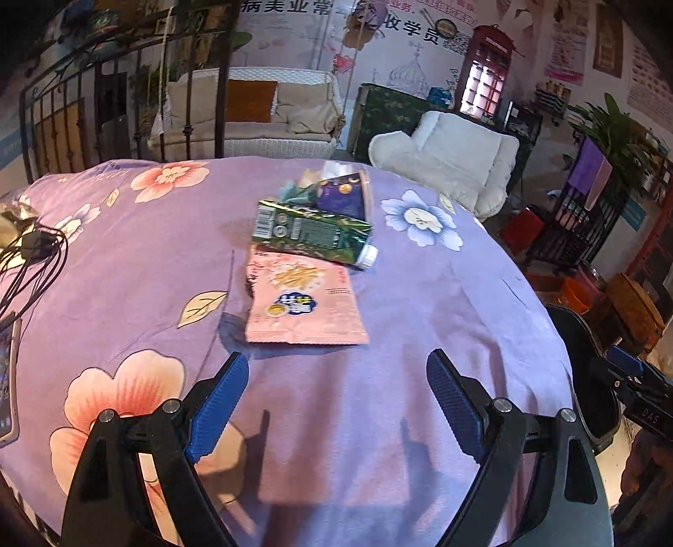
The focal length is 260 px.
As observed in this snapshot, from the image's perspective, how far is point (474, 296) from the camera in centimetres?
28.5

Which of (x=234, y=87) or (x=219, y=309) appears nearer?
(x=219, y=309)

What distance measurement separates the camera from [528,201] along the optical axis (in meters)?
2.13

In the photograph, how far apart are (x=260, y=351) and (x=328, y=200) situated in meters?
0.18

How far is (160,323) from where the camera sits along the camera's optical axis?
0.18 metres

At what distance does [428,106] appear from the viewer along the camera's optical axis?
173.5 centimetres

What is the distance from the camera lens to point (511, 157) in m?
1.38

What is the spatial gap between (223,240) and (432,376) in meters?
0.26

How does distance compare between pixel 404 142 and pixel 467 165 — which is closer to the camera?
pixel 404 142

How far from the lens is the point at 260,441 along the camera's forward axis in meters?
0.14

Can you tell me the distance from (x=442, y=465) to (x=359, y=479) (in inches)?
2.33

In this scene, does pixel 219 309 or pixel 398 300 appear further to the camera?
pixel 398 300

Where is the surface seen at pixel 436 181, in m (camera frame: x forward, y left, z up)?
(1.138, -0.484, 0.498)

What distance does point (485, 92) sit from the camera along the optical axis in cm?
185.2

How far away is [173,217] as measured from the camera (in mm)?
289

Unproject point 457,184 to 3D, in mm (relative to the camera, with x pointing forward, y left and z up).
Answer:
(1118, -595, 489)

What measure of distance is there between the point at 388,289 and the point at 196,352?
19.5 centimetres
